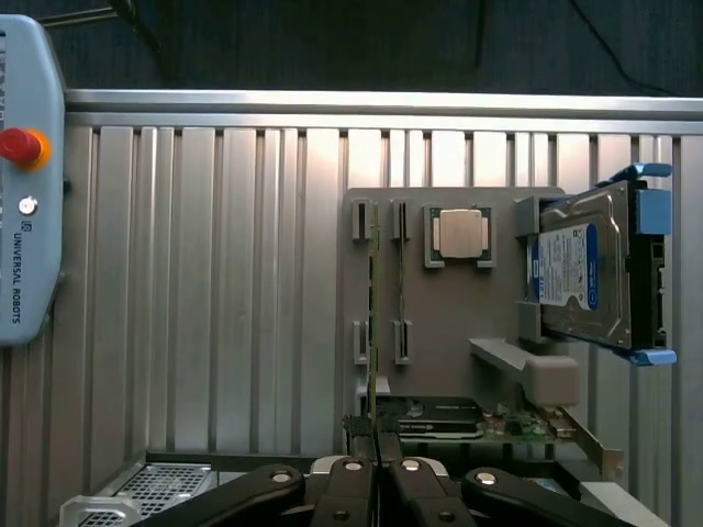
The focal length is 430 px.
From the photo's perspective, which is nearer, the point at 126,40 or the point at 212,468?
the point at 212,468

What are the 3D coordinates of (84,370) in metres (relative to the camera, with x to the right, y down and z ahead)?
(-0.252, 0.097, 0.405)

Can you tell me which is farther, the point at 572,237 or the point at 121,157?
the point at 121,157

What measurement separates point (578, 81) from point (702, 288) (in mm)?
1106

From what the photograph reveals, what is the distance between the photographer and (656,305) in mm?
254

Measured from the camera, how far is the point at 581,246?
0.303 m

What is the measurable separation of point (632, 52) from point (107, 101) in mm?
1482

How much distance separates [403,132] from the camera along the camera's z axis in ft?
1.352

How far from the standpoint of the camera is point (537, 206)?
36.5cm

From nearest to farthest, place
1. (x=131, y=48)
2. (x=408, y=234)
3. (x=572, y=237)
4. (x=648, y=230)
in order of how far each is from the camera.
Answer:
(x=648, y=230)
(x=572, y=237)
(x=408, y=234)
(x=131, y=48)

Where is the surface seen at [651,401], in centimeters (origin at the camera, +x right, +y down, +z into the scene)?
(28.5, 12.6, 40.4)

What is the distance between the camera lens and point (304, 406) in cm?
40.1

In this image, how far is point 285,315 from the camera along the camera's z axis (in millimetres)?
405

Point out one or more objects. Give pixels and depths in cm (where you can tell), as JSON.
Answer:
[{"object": "ram", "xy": [374, 331]}, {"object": "teach pendant", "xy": [28, 177], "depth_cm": 37.5}]

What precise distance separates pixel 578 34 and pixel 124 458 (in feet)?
5.059

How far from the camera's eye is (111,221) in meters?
0.410

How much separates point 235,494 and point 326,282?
0.317 meters

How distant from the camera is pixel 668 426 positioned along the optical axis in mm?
404
